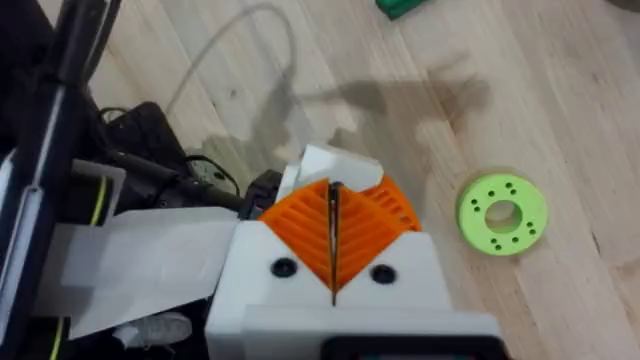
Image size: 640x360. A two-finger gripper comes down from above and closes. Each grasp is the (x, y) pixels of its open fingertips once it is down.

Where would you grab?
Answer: [[462, 246], [497, 210]]

